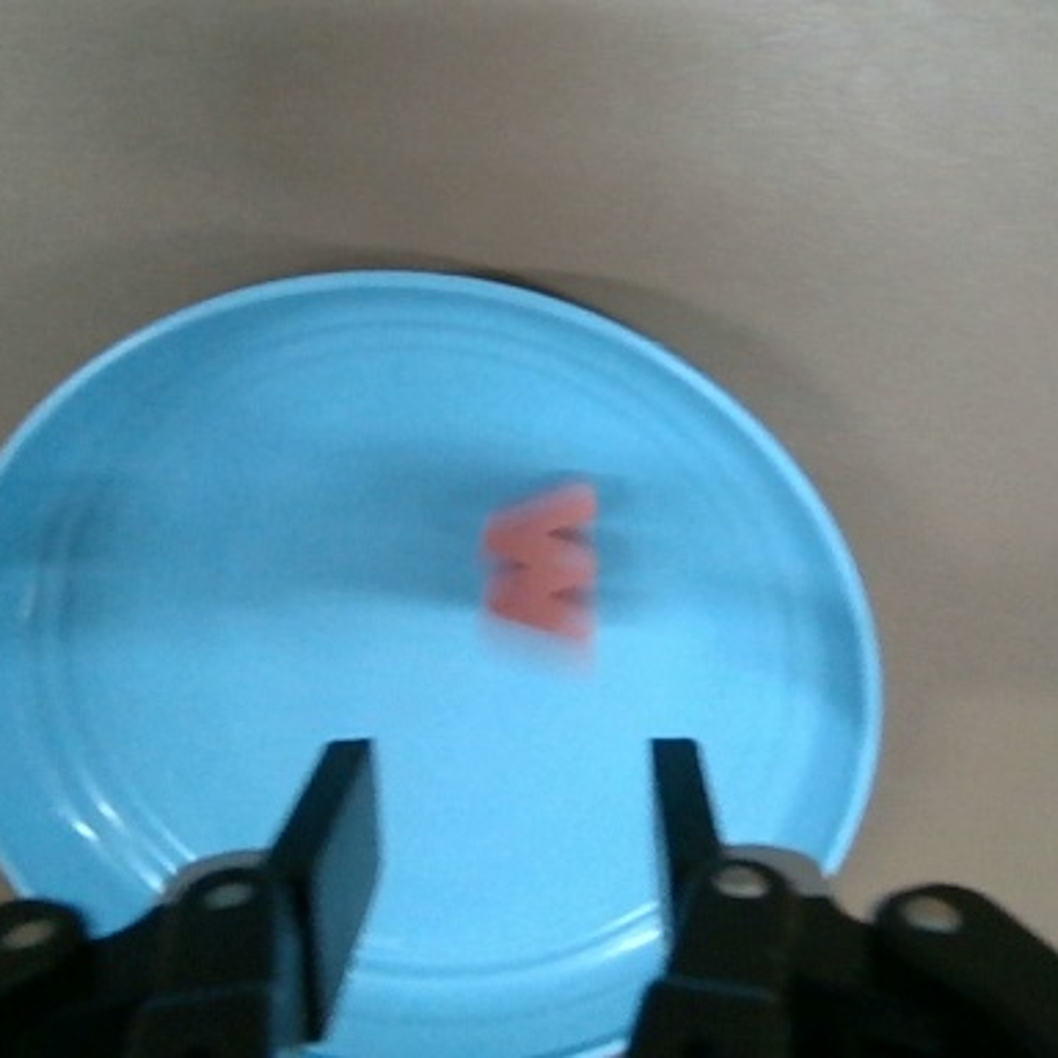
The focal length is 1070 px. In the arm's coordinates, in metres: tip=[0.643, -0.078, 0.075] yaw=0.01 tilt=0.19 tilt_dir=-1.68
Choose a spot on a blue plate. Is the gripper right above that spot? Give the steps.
Blue plate: at (219, 563)
Going straight down, the gripper lands at: (535, 586)
Error right in the picture ≈ -0.069 m
Error up in the picture ≈ 0.003 m
Picture right, in the arm's axes = (cos(yaw), sin(yaw)) = (cos(0.01), sin(0.01)) = (1.000, 0.010)
Picture up, in the arm's axes = (-sin(yaw), cos(yaw)) = (-0.010, 1.000)
Move = error right * picture right + error up * picture up = -0.069 * (1.000, 0.010) + 0.003 * (-0.010, 1.000) = (-0.069, 0.002) m
Goal = tip + move = (0.643, -0.078) + (-0.069, 0.002) = (0.574, -0.076) m
Length of the move = sqrt((-0.069)^2 + 0.002^2) = 0.069 m
Lined up (within 0.02 m)? 0.069 >= 0.02, so no
